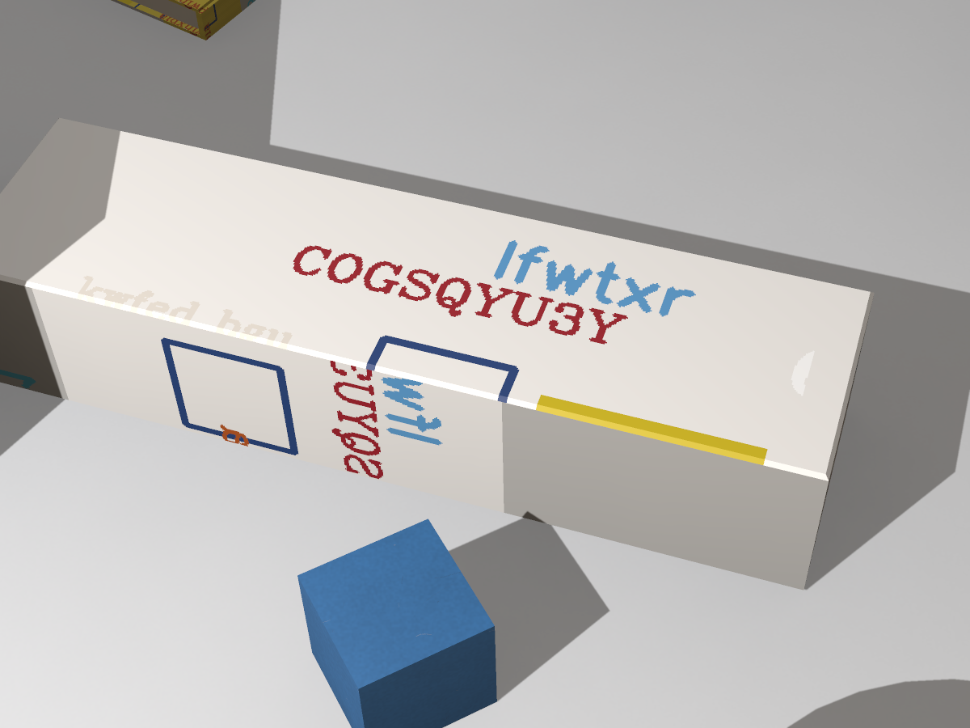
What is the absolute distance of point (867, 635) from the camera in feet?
1.017

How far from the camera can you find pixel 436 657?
28.0cm

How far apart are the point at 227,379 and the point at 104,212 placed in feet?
0.153

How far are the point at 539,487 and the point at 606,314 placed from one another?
1.45 inches

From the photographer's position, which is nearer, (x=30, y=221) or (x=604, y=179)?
(x=30, y=221)

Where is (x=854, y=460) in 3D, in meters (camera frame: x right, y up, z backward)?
(0.078, -0.020, -0.338)

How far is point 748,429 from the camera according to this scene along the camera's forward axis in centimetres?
29.7

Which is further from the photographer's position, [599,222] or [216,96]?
[216,96]

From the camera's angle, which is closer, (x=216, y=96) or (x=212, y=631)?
(x=212, y=631)

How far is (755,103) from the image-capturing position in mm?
416

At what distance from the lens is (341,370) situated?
0.313m

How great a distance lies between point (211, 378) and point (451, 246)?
0.056 meters

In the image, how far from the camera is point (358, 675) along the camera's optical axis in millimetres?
276

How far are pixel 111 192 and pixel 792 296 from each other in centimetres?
14.5

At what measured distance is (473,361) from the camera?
31.0 cm

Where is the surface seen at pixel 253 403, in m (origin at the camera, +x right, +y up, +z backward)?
(-0.048, -0.008, -0.331)

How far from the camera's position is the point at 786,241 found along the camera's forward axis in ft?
1.254

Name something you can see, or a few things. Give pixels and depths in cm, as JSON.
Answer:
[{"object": "box", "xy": [432, 344], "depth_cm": 31.3}]
